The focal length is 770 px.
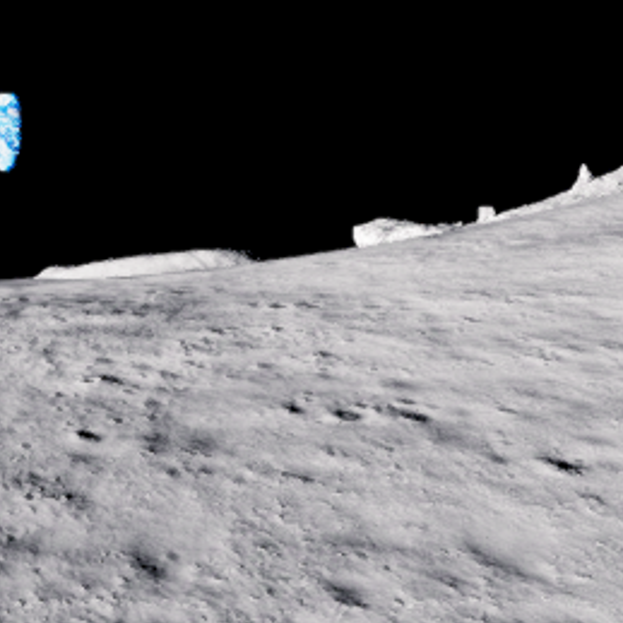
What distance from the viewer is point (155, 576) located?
8487 mm

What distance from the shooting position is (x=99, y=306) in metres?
28.9

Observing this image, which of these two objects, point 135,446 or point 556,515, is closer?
point 556,515

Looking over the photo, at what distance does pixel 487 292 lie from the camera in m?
23.8

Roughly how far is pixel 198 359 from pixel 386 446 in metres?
7.48

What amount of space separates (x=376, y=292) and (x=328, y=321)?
14.5ft

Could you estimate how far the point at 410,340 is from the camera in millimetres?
18984

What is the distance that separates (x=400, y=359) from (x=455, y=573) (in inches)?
355

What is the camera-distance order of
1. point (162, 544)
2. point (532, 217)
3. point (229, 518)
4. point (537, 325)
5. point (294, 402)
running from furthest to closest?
point (532, 217), point (537, 325), point (294, 402), point (229, 518), point (162, 544)

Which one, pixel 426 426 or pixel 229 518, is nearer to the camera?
pixel 229 518

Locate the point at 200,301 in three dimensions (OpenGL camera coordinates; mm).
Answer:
(-3907, 151, -27762)

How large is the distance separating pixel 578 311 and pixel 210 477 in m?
12.5

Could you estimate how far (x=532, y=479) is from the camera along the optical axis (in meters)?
10.8

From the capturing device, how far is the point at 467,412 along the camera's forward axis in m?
13.7

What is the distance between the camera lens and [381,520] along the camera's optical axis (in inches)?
385

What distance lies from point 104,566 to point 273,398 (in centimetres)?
671

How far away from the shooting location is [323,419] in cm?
1370

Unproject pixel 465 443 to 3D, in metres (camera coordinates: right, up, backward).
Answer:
(2.49, -2.18, -12.24)

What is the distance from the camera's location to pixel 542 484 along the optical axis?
10654mm

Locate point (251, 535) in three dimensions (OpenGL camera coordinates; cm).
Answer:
(-77, -287, -945)

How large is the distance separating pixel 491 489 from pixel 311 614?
391 centimetres

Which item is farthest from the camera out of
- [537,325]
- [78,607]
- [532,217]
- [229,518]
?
[532,217]

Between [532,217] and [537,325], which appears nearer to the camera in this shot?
[537,325]
